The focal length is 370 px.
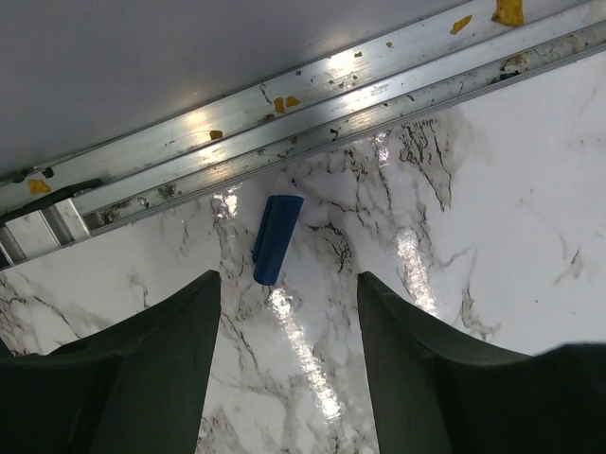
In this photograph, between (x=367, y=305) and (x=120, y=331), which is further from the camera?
(x=367, y=305)

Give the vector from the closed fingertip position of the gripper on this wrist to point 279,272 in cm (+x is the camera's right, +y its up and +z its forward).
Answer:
(-0.6, -0.1, 2.6)

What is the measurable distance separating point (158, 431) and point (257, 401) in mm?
127

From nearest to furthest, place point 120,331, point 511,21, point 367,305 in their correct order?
point 120,331 < point 367,305 < point 511,21

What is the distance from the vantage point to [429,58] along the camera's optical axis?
0.606 feet

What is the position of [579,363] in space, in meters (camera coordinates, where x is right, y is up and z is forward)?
(0.023, -0.011, 0.031)

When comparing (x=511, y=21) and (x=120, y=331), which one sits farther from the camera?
(x=511, y=21)

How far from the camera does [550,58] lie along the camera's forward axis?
0.535 ft

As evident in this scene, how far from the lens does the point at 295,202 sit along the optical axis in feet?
0.513

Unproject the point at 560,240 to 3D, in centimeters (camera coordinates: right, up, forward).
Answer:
(11.5, -0.4, 16.6)

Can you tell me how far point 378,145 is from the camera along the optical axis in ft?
0.515

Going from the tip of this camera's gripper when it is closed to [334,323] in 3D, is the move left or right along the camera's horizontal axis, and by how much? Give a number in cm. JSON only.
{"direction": "right", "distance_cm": 2.1}

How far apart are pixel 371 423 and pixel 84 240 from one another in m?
0.174

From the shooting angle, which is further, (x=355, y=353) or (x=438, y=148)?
(x=355, y=353)

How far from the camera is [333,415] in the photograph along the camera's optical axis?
0.652ft

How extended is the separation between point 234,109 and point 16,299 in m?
0.146

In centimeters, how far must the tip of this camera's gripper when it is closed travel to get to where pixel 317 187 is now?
4.2

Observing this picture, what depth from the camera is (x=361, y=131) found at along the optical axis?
174 millimetres

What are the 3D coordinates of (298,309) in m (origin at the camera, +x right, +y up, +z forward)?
(-0.003, -0.038, 0.181)

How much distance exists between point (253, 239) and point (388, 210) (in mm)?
62

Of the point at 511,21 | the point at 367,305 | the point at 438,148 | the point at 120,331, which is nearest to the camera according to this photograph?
the point at 120,331

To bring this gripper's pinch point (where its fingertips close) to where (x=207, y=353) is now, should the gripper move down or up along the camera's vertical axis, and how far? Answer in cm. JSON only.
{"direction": "down", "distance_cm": 2.0}

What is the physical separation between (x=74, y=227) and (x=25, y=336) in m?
0.062

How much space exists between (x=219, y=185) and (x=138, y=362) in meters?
0.121

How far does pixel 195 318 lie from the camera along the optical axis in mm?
104

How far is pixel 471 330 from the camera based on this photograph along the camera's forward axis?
180mm

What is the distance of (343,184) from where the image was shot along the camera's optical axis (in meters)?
0.162
